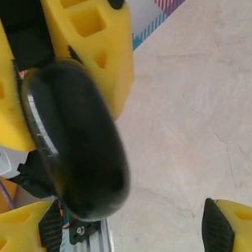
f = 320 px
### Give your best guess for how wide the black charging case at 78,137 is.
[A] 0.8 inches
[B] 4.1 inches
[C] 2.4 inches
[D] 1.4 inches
A

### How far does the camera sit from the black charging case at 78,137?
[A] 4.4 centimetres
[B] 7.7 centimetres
B

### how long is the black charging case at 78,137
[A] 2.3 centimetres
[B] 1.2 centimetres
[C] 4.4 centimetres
C

